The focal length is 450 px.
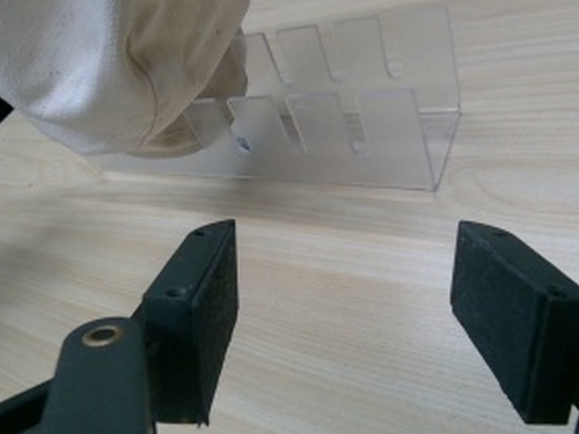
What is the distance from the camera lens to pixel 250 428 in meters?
0.194

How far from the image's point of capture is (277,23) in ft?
1.421

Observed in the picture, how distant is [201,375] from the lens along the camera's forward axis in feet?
0.246

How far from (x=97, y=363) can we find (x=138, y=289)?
229 millimetres

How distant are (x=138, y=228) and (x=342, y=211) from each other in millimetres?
154

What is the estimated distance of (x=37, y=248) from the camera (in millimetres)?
356

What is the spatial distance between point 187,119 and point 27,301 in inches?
7.01

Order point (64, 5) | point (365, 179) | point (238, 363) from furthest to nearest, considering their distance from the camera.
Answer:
1. point (365, 179)
2. point (238, 363)
3. point (64, 5)

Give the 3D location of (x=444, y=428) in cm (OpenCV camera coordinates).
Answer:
(5.8, 8.0, 16.2)

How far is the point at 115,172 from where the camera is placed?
15.03 inches

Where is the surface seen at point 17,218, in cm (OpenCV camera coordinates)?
(-24.0, 0.1, 40.2)

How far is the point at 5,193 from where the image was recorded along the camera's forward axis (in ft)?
1.457

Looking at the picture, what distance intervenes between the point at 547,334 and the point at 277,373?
153 mm

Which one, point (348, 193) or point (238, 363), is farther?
point (348, 193)

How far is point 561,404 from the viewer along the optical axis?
7.3 cm

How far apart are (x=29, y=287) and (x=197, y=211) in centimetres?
13.9

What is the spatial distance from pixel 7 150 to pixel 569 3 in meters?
0.553

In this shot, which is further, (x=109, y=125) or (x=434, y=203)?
(x=434, y=203)

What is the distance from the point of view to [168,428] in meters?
0.210

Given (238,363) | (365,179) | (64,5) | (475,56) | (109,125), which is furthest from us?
(475,56)

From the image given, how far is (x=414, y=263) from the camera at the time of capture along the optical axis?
0.695ft

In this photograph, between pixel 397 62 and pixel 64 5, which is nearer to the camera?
pixel 64 5

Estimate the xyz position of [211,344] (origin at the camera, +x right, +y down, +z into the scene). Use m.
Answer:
(-0.014, 0.023, 0.082)
